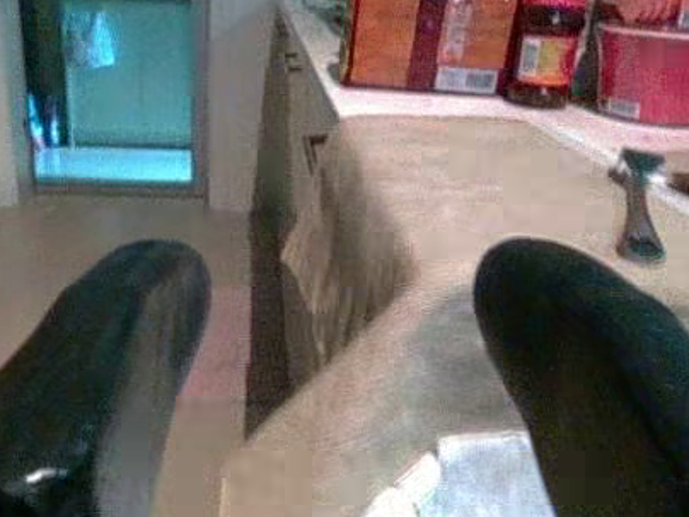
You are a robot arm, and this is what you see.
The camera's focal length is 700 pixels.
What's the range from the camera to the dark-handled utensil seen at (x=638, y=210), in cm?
about 40.3 centimeters
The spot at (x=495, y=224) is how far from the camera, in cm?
about 37.3 centimeters
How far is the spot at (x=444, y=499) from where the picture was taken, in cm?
about 31.7 centimeters
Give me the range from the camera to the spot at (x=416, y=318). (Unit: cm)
about 30.4 centimeters
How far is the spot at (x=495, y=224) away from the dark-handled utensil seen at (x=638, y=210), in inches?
about 3.6 inches
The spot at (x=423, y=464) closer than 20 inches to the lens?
yes
